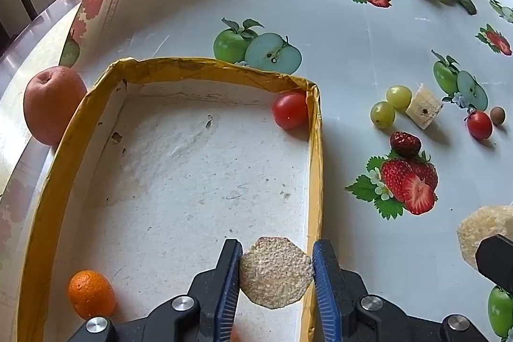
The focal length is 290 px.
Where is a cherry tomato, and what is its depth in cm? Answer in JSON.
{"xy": [289, 109], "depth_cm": 23.0}
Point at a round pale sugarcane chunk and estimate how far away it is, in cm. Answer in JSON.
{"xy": [275, 278], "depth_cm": 10.9}
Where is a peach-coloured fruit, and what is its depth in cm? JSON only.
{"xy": [51, 104], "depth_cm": 18.9}
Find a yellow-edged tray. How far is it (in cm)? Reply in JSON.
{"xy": [57, 166], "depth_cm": 17.0}
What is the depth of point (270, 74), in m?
0.235
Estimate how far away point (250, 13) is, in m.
0.295
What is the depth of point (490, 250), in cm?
9.9
